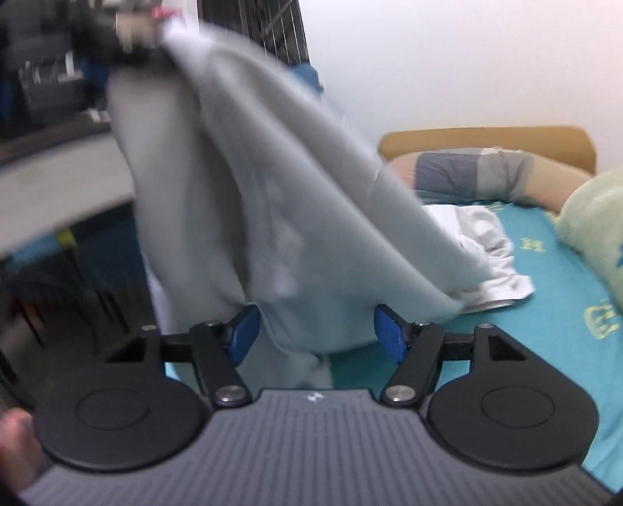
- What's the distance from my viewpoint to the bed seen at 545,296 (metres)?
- Close to 0.277 metres.
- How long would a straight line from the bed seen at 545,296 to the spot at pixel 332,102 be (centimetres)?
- The distance is about 119.8 centimetres.
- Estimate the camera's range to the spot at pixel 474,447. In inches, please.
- I'd say 1.4 inches.
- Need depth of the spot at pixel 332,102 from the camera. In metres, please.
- 1.220 metres or so.
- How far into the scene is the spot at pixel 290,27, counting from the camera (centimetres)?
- About 125.7 centimetres from the camera.
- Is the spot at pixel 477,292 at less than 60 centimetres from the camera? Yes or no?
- yes
